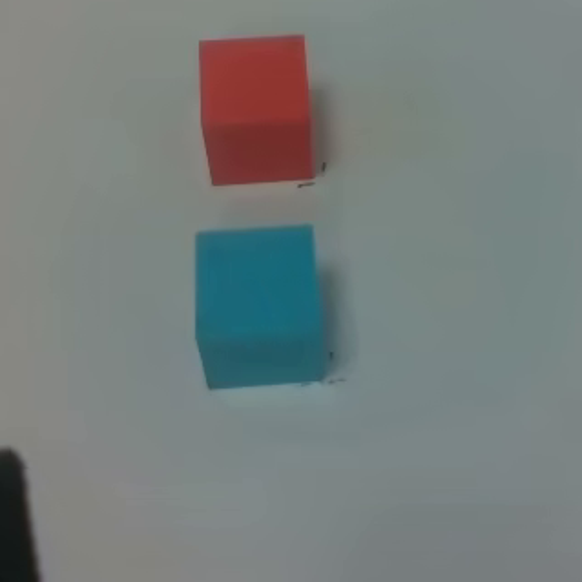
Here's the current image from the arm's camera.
Width-wise, the red block comes in at 1.6 in.
The photo places the red block at a depth of 15.8 in.
